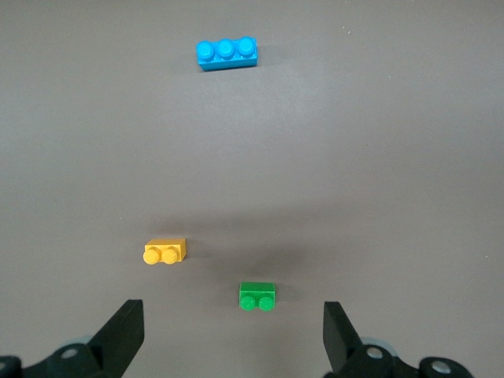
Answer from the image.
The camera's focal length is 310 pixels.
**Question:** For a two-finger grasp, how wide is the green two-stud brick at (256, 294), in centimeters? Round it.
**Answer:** About 4cm, judging by the image.

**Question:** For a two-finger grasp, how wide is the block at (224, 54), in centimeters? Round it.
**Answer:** About 5cm, judging by the image.

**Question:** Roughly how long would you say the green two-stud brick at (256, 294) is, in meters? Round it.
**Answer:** 0.06m, roughly.

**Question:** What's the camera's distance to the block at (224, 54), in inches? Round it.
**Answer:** 18in from the camera.

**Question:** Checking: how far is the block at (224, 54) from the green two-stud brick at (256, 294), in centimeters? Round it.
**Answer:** Approximately 40cm.

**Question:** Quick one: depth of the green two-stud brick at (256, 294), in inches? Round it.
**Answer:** 21in from the camera.

